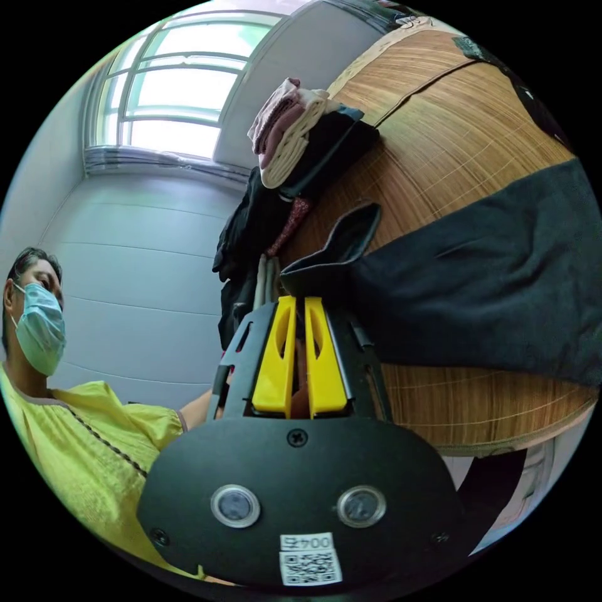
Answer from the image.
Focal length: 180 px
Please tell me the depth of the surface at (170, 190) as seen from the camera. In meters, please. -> Approximately 1.439 meters
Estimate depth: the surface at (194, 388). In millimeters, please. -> Approximately 1115 millimeters
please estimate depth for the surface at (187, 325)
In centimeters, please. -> Approximately 122.7 centimeters
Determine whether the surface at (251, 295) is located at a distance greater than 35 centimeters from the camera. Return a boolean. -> True
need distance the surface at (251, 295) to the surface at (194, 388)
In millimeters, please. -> Approximately 1019 millimeters
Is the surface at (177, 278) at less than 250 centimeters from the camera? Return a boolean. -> True
